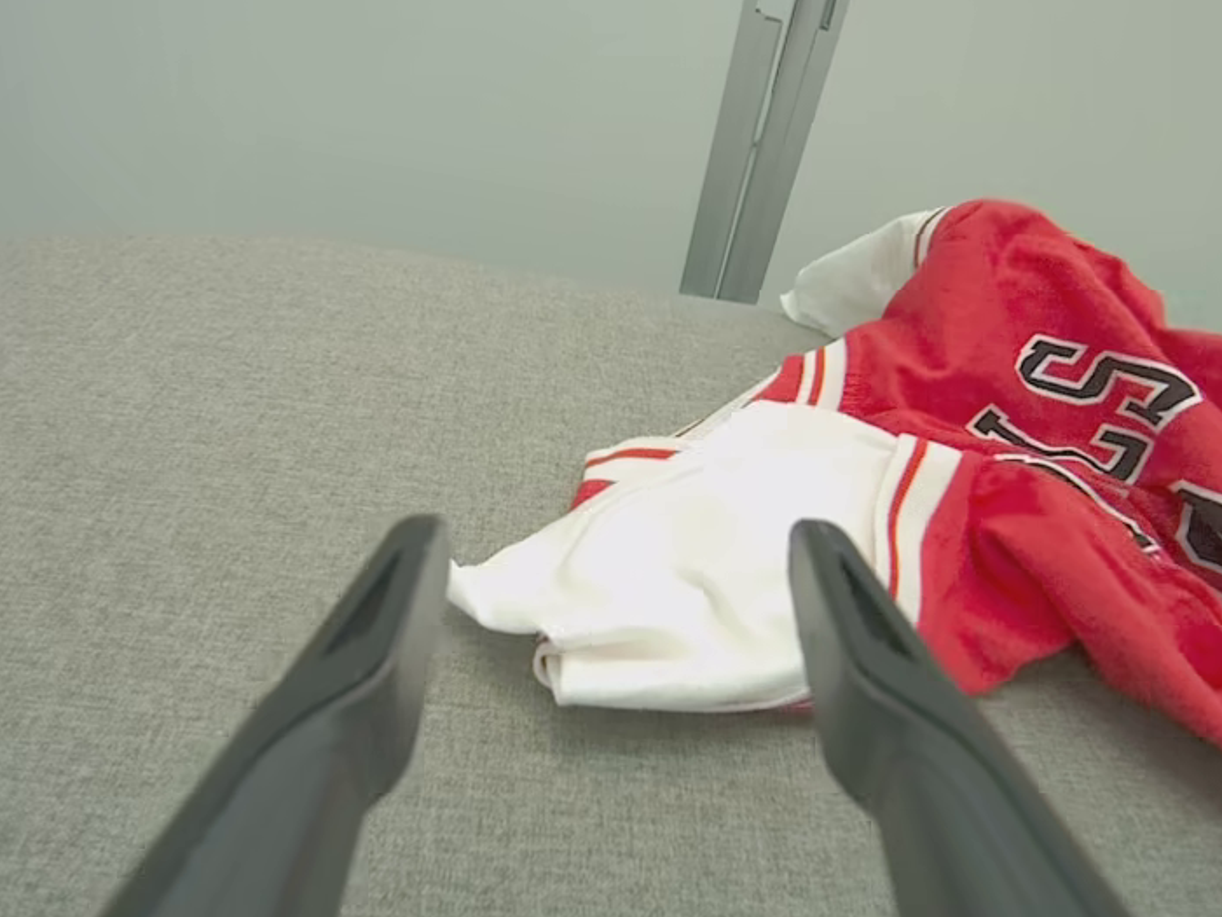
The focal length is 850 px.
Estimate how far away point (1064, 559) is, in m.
0.224
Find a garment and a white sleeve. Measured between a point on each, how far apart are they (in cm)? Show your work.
Garment: at (1154, 498), depth ≈ 27.6 cm
White sleeve: at (650, 591), depth ≈ 20.7 cm
Offset in the image plane ≈ 17.3 cm
Depth offset = 27.6 - 20.7 = 6.9 cm
Total distance = sqrt(offset in the image plane^2 + depth offset^2) = sqrt(17.3^2 + 6.9^2) = 18.6 cm
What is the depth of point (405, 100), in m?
0.674
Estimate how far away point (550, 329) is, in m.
0.368
